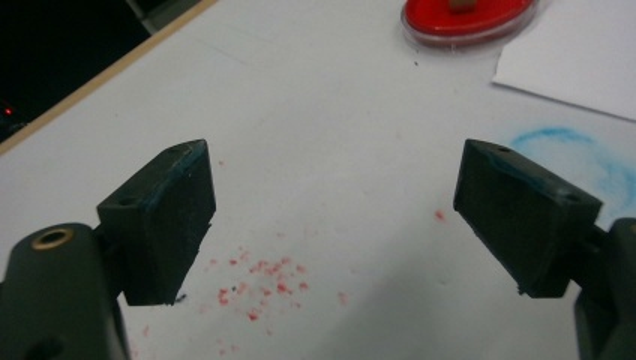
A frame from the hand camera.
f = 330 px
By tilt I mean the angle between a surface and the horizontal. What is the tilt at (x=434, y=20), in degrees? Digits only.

5

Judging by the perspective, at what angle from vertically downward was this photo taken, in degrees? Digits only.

41

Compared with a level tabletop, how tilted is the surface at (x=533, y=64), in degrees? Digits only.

1

